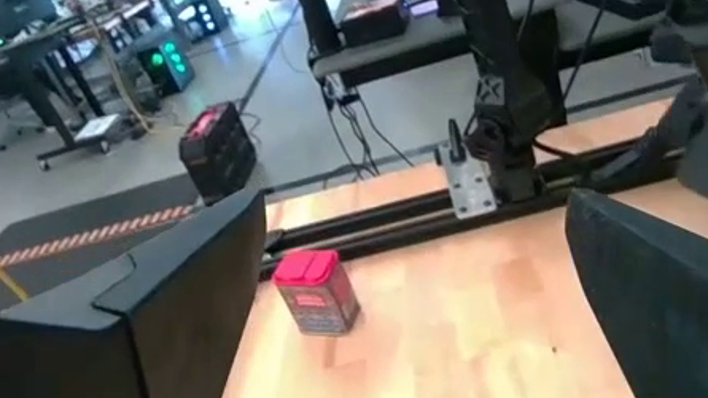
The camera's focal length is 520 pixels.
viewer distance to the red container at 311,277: 0.52 m
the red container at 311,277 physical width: 0.07 m
